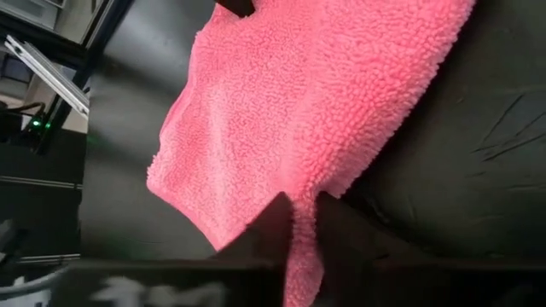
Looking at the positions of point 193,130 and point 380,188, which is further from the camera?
point 193,130

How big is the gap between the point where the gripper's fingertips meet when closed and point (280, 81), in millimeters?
69

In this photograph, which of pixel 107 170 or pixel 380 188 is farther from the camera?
pixel 107 170

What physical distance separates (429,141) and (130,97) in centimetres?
29.8

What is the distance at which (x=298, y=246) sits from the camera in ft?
0.336

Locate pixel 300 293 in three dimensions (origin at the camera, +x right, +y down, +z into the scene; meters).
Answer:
(0.010, 0.053, 0.105)

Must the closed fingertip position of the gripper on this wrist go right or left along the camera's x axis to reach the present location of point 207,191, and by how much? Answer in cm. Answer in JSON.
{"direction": "left", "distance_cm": 5.0}

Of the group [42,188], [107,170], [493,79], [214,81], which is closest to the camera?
[493,79]

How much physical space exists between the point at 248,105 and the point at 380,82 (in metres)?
0.078

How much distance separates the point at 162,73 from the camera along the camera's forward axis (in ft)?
0.848

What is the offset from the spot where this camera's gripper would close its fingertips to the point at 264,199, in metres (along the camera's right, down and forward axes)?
(-0.015, 0.003, 0.026)

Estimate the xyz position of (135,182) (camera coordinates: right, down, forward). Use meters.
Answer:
(-0.127, 0.024, 0.253)

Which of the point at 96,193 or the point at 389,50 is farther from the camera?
the point at 96,193

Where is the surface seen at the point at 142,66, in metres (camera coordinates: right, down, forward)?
(-0.139, -0.095, 0.294)

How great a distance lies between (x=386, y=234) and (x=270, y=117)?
0.300ft

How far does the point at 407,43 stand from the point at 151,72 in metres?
0.250

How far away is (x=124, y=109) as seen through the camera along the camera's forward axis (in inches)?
11.99

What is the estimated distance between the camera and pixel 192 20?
240 millimetres

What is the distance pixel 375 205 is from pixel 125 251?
222 millimetres

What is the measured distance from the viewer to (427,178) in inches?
3.89

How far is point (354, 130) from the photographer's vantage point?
103 mm

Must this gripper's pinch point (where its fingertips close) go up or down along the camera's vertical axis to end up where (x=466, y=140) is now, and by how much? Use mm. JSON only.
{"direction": "up", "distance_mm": 24}

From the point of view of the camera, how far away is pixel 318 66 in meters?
0.119

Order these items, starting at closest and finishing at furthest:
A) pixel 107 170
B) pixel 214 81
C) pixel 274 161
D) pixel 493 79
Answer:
pixel 493 79
pixel 274 161
pixel 214 81
pixel 107 170

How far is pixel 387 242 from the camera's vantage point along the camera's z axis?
0.065 metres

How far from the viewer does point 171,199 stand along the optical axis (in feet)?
0.604

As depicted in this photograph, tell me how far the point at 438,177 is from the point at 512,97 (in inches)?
1.31
